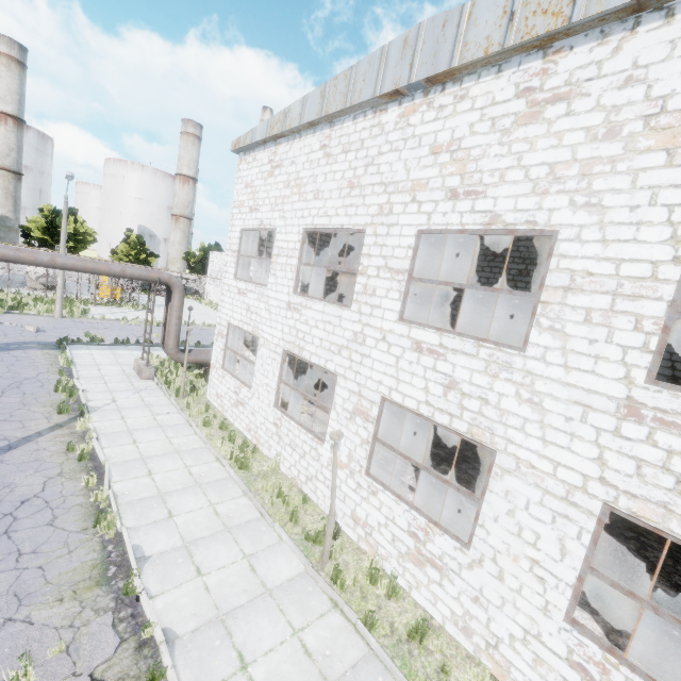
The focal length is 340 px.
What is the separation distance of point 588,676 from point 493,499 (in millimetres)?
2602

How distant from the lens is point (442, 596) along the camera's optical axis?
6.95 metres

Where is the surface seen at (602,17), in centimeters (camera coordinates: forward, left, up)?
(516, -398, 490)

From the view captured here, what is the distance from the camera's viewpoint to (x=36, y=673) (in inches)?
195

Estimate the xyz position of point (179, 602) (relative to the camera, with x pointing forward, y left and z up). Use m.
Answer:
(6.34, 3.00, -4.89)

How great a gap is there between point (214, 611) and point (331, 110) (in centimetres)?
1216

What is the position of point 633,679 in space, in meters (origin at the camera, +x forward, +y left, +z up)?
(4.78, -4.12, -4.76)

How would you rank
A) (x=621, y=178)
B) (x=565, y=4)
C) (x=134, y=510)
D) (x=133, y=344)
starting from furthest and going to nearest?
(x=133, y=344) > (x=134, y=510) > (x=565, y=4) > (x=621, y=178)

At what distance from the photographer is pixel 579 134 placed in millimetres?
5484

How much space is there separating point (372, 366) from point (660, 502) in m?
5.49

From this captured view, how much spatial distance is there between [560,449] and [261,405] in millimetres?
9481

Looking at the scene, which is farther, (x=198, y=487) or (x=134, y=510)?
(x=198, y=487)

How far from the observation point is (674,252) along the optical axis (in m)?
4.63

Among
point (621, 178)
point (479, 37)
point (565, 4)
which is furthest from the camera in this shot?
point (479, 37)

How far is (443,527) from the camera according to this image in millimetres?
7055

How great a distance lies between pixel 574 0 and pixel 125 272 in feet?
54.9

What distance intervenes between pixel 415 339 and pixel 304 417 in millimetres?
6960

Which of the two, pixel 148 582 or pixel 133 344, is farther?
pixel 133 344

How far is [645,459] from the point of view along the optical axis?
4.77 metres

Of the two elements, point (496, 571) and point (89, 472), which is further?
point (89, 472)

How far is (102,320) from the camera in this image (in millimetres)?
27625

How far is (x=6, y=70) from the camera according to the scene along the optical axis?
68.6 m

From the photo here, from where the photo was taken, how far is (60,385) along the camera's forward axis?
1375cm
